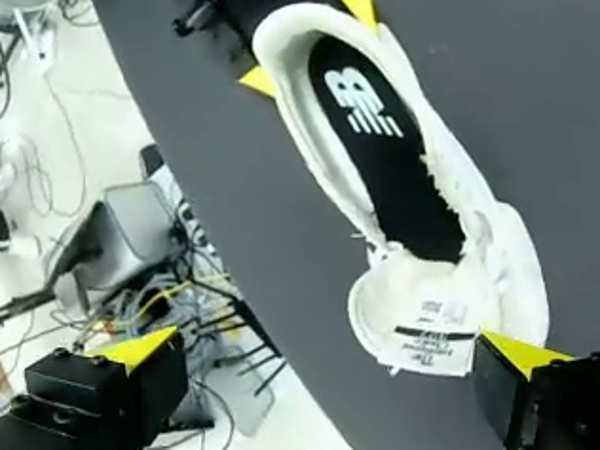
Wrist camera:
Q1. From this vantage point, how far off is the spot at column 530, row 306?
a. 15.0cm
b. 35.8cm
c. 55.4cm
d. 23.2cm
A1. d. 23.2cm

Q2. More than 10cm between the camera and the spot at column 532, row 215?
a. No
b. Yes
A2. b. Yes

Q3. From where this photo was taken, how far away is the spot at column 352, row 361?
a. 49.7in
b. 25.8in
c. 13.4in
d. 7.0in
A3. c. 13.4in

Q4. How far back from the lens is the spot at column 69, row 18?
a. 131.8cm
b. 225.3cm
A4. a. 131.8cm

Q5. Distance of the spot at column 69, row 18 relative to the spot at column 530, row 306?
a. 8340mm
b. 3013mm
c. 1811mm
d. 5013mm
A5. c. 1811mm

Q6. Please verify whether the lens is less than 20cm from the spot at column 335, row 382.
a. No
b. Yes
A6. a. No

